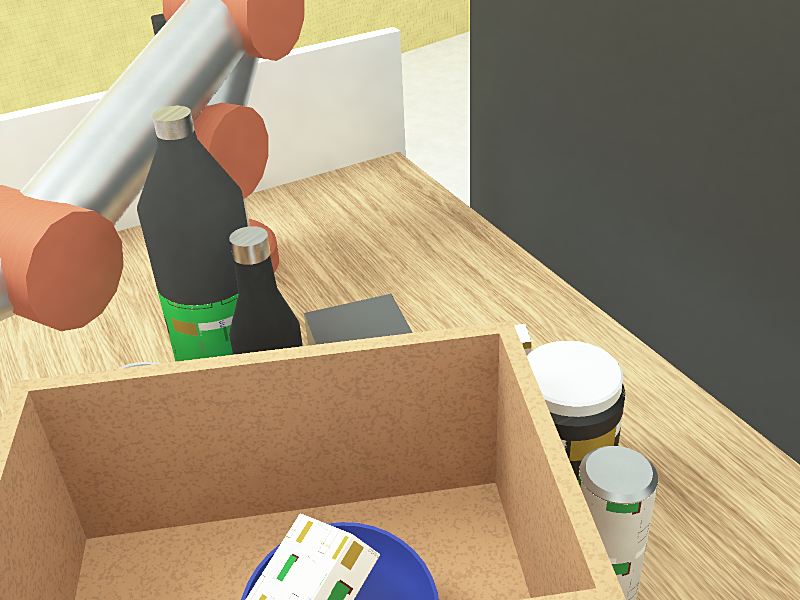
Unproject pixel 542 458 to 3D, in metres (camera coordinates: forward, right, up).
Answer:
(0.574, 0.094, -0.105)

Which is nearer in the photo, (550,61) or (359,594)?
(359,594)

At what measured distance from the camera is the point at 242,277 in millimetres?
693

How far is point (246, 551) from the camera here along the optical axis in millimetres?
718

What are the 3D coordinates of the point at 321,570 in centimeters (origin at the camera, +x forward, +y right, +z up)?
(57.6, -5.2, -17.9)

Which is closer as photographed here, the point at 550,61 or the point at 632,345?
the point at 632,345

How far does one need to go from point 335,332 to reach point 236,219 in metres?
0.18

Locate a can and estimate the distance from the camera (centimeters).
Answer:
(621, 507), 58.2 centimeters

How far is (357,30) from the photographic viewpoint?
12.442 ft

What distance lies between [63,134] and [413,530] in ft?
2.19

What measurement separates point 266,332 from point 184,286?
0.09m

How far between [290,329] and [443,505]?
201 millimetres

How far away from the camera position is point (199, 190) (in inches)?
27.51

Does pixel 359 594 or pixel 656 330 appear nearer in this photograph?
pixel 359 594

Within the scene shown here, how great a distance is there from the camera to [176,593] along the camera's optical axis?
0.69 m

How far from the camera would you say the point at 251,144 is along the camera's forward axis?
38.08 inches

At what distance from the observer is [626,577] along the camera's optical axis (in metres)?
0.63

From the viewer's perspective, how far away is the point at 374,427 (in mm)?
708
